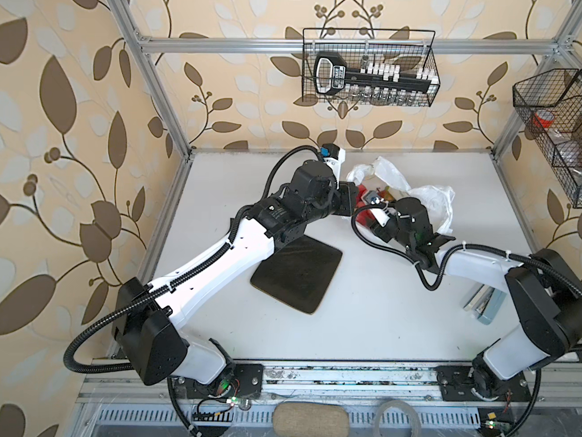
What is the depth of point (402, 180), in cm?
85.4
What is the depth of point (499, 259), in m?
0.54
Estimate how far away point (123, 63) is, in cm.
92.0
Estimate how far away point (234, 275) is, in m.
0.49
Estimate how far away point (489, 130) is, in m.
1.20
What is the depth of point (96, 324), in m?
0.39
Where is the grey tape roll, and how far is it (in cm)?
(415, 419), 71.3 cm
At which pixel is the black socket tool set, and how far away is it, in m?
(333, 77), 0.863 m
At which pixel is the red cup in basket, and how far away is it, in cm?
(543, 118), 89.3 cm
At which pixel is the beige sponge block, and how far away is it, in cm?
(320, 418), 67.8 cm
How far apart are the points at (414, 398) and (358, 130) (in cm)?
82.6
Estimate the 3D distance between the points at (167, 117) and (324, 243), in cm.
69.8
